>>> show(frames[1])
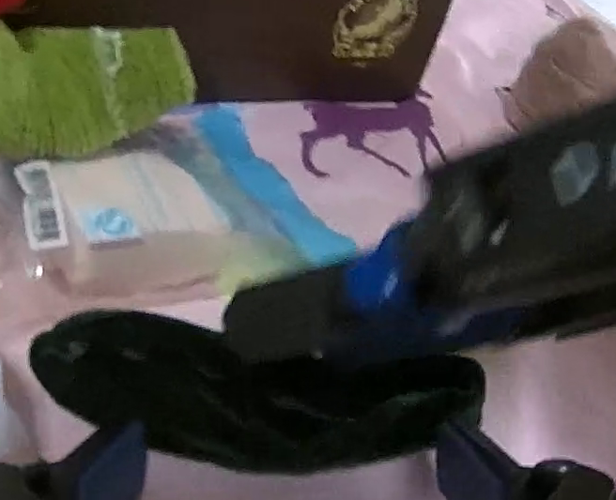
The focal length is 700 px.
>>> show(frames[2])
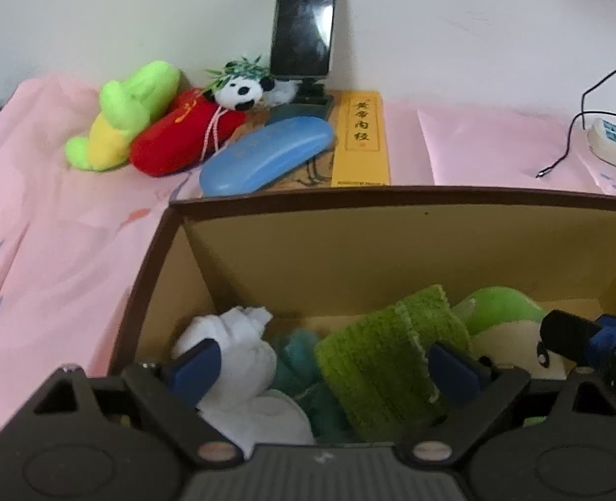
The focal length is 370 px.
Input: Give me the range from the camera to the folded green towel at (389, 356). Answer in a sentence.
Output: The depth of the folded green towel at (389, 356) is 14.9 cm.
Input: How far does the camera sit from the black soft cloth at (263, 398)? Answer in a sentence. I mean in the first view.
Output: The distance between the lens and the black soft cloth at (263, 398) is 15.7 cm.
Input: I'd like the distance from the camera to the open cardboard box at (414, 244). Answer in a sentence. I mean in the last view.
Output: The open cardboard box at (414, 244) sits 19.0 cm from the camera.
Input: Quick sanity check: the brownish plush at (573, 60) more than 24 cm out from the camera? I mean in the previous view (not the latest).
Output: yes
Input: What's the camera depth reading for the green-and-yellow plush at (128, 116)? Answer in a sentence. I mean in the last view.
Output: The estimated depth of the green-and-yellow plush at (128, 116) from the camera is 35.0 cm.
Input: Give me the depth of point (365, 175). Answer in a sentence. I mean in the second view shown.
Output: The camera sees point (365, 175) at a depth of 33.3 cm.
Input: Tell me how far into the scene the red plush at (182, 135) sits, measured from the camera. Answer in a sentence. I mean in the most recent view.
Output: By my estimate, the red plush at (182, 135) is 36.5 cm from the camera.
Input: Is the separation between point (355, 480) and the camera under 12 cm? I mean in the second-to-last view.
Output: no
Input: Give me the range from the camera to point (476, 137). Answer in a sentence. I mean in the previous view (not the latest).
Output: Point (476, 137) appears at a camera distance of 32.3 cm.
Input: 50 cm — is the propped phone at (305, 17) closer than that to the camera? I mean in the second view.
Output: yes
